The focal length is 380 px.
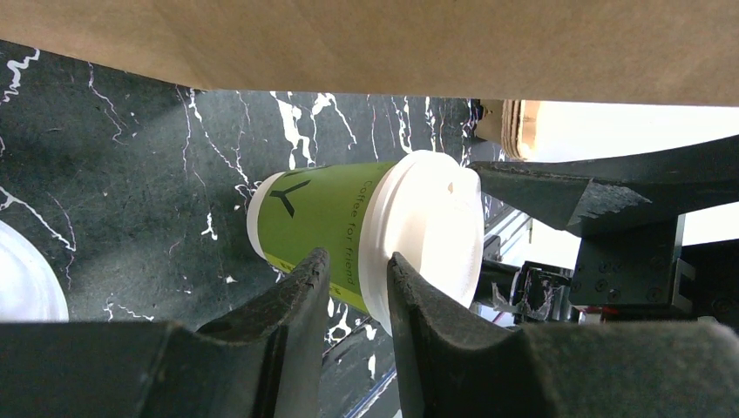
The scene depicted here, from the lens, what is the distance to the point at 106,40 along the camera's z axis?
5.75 inches

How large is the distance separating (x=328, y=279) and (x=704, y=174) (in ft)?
0.475

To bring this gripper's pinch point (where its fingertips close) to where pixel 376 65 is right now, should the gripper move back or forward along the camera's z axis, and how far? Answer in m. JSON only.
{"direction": "back", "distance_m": 0.042}

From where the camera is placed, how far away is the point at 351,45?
0.104 meters

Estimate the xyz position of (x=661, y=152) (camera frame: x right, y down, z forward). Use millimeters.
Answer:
(121, -24, 151)

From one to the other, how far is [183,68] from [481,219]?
0.160 m

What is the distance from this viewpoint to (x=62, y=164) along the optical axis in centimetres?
15.2

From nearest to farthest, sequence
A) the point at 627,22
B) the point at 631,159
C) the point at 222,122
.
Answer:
the point at 627,22, the point at 631,159, the point at 222,122

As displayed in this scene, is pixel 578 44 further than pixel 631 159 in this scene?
No

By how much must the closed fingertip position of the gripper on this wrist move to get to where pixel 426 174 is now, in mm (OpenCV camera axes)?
(29, -33, 7)

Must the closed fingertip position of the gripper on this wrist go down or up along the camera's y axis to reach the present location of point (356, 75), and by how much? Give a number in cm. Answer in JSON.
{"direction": "up", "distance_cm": 6.0}

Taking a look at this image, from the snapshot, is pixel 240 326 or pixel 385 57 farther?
pixel 385 57

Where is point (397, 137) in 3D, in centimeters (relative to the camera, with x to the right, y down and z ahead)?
(3.2, -6.9, 34.3)

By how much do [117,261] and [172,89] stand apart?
0.086 m

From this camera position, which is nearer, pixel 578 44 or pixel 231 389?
pixel 231 389

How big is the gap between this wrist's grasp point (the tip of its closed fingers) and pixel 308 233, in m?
0.038

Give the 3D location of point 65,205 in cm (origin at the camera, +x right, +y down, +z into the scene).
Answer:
(-12.3, -0.3, 15.5)

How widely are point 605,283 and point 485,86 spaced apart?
0.137 m

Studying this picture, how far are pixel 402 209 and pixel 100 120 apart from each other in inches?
5.31

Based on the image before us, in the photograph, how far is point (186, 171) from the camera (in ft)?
0.634

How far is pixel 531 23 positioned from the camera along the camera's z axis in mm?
72

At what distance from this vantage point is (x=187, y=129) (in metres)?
0.191

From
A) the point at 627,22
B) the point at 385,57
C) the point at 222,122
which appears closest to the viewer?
the point at 627,22

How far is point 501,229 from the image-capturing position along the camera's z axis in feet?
2.023

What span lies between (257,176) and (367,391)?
24.6cm

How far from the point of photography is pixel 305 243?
180mm

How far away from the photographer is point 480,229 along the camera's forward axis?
194 millimetres
